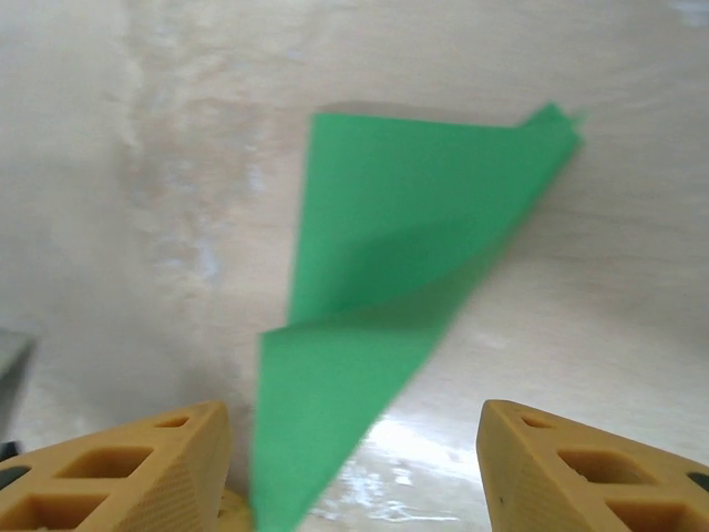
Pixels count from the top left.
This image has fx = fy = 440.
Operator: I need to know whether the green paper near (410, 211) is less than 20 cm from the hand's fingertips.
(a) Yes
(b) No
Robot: a
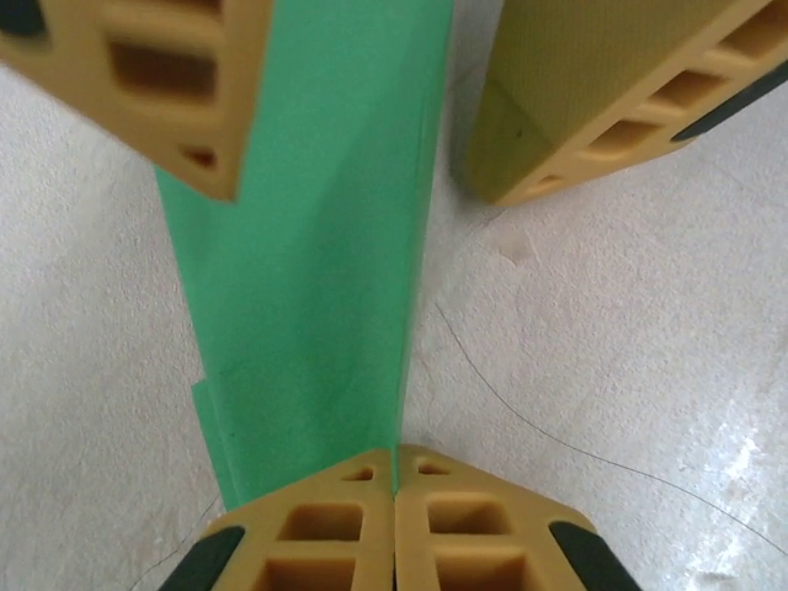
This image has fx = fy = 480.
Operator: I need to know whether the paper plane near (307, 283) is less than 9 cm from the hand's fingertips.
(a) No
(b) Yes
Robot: b
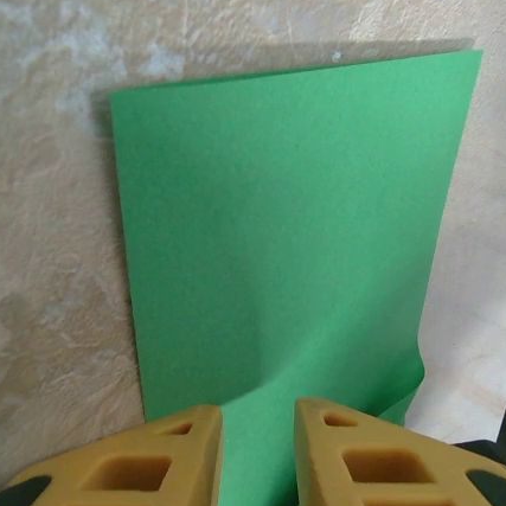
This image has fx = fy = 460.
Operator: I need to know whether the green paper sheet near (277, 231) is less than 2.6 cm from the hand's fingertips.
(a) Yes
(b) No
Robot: b
